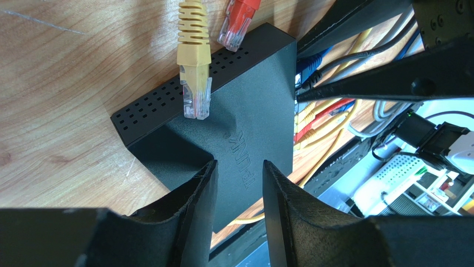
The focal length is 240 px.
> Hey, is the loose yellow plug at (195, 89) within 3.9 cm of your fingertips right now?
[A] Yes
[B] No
[B] No
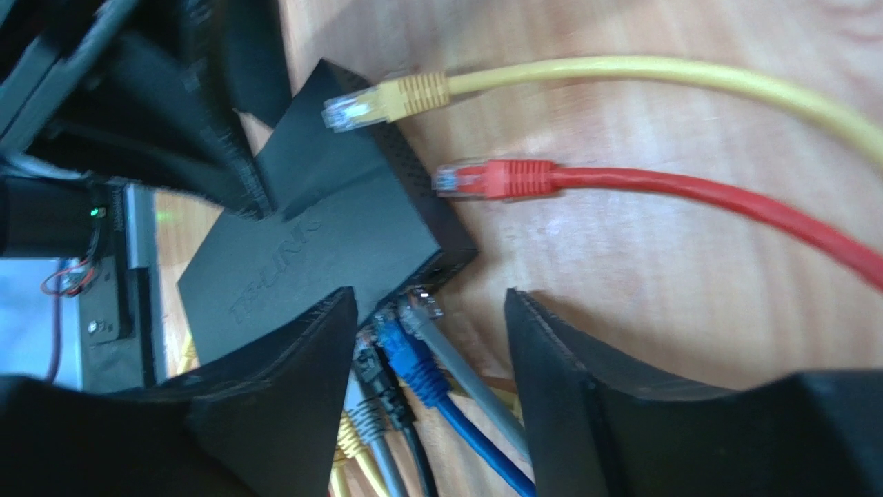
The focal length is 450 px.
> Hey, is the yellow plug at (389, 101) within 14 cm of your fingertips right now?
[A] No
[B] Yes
[B] Yes
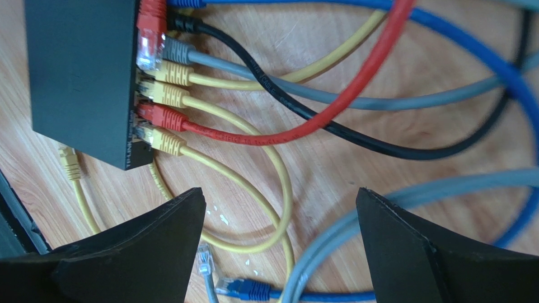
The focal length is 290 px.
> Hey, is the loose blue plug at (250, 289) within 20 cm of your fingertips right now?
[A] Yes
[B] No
[A] Yes
